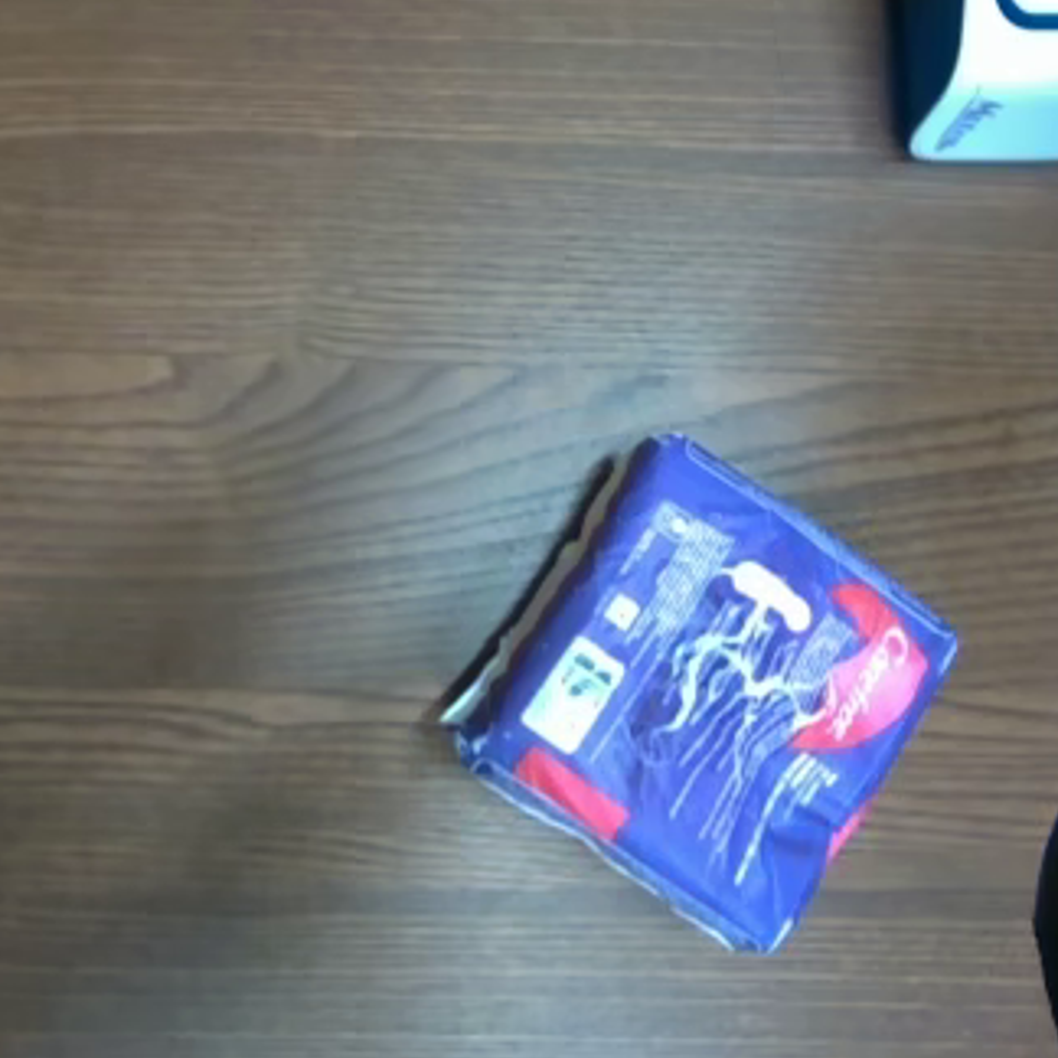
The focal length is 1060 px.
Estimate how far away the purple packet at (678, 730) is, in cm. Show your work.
Physical size ~ 12.7 cm
Endpoints: (599, 851), (815, 524)
Size in the image = sqrt((815 - 599)**2 + (851 - 524)**2) = 392 px
Distance = focal length * physical size / size in the image = 1060 * 12.7 / 392 = 34.3 cm
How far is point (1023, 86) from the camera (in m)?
0.37
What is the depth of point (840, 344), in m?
0.42
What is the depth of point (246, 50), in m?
0.42
